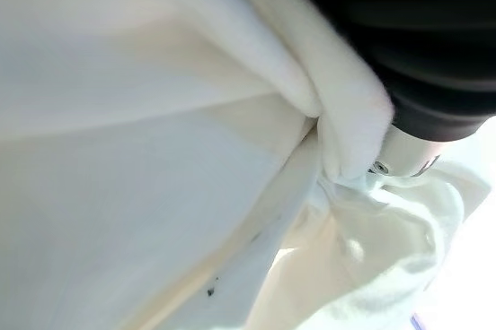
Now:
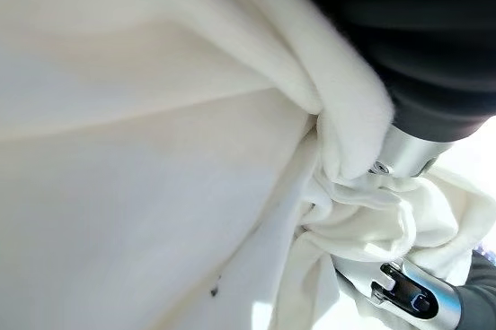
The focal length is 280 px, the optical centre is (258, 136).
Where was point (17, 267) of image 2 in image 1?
out of view
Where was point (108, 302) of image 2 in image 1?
out of view
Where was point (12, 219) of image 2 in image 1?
out of view
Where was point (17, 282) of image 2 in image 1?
out of view
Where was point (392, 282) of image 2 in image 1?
out of view
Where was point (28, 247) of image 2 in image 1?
out of view
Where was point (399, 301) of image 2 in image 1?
out of view
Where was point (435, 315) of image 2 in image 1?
out of view
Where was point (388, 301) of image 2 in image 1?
out of view
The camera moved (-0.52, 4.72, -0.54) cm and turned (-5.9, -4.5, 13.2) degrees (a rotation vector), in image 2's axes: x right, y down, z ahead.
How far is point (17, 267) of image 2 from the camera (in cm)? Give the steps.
In image 1: out of view, so can't triangulate
Estimated depth ≈ 6.8 cm
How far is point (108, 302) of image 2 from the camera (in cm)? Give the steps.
In image 1: out of view, so can't triangulate
Estimated depth ≈ 8.4 cm
